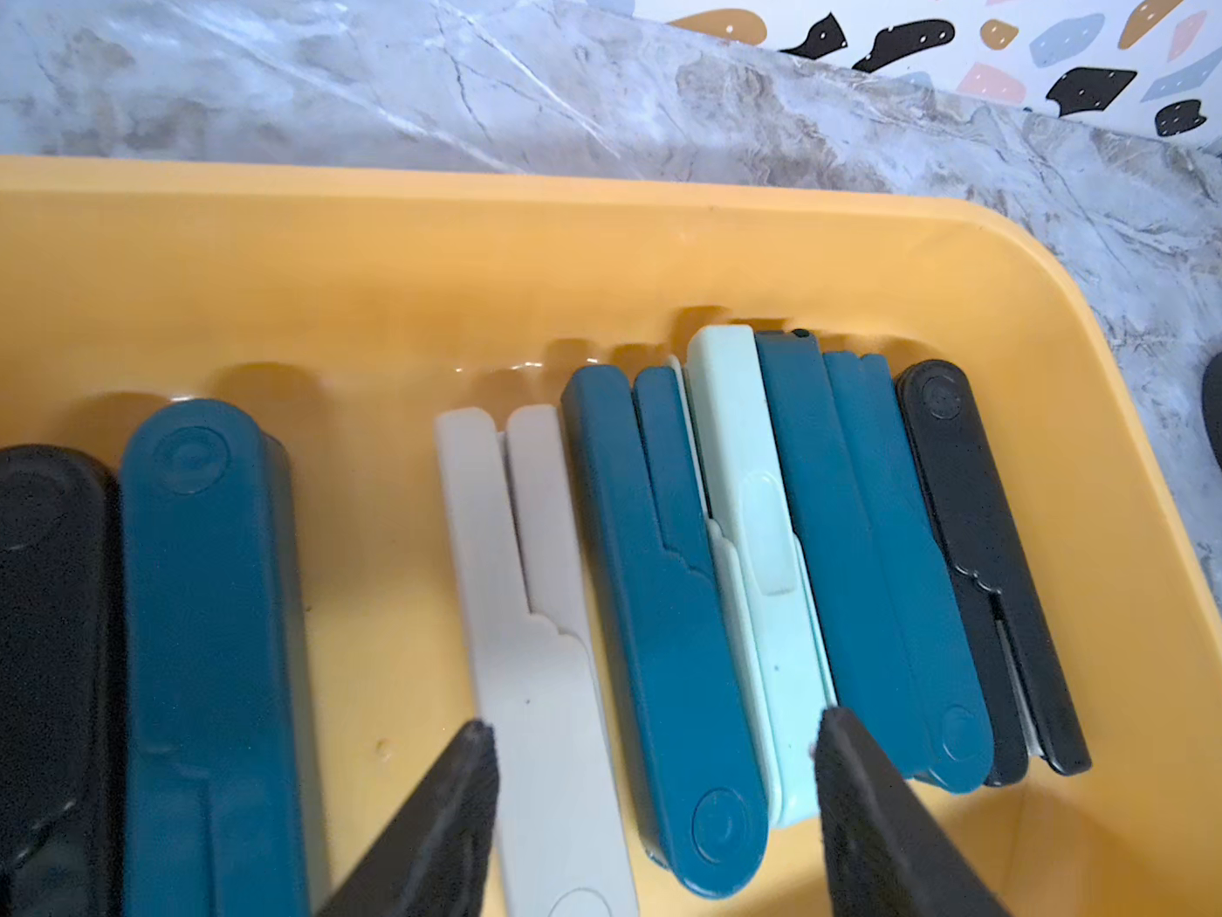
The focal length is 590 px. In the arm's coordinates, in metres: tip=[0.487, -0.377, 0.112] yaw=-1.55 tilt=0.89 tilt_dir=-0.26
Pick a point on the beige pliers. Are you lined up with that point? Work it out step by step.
Beige pliers: pixel (534, 640)
Spot straight below the gripper: (570, 717)
Error right in the picture ≈ -0.010 m
Error up in the picture ≈ 0.017 m
Picture right, in the arm's axes = (cos(yaw), sin(yaw)) = (cos(-1.55), sin(-1.55)) = (0.021, -1.000)
Picture up, in the arm's axes = (-sin(yaw), cos(yaw)) = (1.000, 0.021)
Move = error right * picture right + error up * picture up = -0.010 * (0.021, -1.000) + 0.017 * (1.000, 0.021) = (0.017, 0.010) m
Target = tip + move = (0.487, -0.377) + (0.017, 0.010) = (0.504, -0.367) m
Length of the move = sqrt(0.017^2 + 0.010^2) = 0.01972 m
Lined up (within 0.02 m)? 0.01972 < 0.02, so yes
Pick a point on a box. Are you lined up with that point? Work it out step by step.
Box: pixel (361, 182)
Spot straight below the gripper: (570, 717)
Error right in the picture ≈ -0.061 m
Error up in the picture ≈ 0.103 m
Picture right, in the arm's axes = (cos(yaw), sin(yaw)) = (cos(-1.55), sin(-1.55)) = (0.021, -1.000)
Picture up, in the arm's axes = (-sin(yaw), cos(yaw)) = (1.000, 0.021)
Move = error right * picture right + error up * picture up = -0.061 * (0.021, -1.000) + 0.103 * (1.000, 0.021) = (0.102, 0.063) m
Target = tip + move = (0.487, -0.377) + (0.102, 0.063) = (0.589, -0.314) m
Length of the move = sqrt(0.102^2 + 0.063^2) = 0.120 m
Lined up (within 0.02 m)? 0.120 >= 0.02, so no
